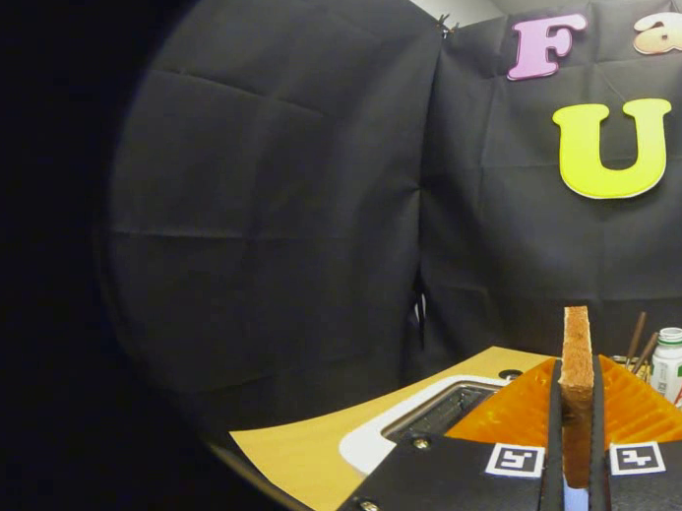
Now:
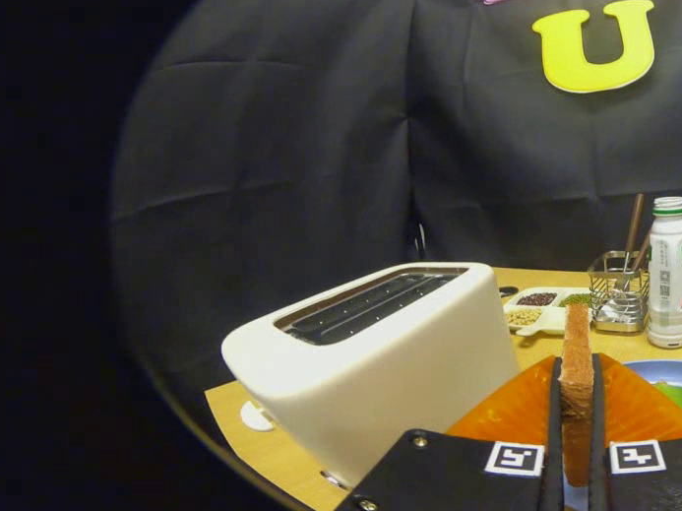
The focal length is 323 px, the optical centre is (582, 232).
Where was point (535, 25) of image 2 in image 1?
[556, 115]
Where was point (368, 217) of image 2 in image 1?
[376, 284]
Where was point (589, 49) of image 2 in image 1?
[605, 151]
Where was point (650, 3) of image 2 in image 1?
[667, 104]
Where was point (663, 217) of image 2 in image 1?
[666, 345]
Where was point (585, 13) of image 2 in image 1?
[604, 109]
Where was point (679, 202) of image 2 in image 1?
[680, 334]
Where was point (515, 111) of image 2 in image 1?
[529, 206]
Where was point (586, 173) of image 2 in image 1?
[591, 274]
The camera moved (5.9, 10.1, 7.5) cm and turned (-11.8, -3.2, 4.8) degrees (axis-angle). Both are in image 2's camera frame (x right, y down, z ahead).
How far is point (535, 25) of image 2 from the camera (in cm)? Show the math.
Same point in image 1: (556, 115)
Lens distortion: too large to triangulate
Estimated depth ~ 67.3 cm
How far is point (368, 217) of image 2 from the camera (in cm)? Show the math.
Same point in image 1: (376, 284)
Lens distortion: too large to triangulate
Estimated depth ~ 75.5 cm
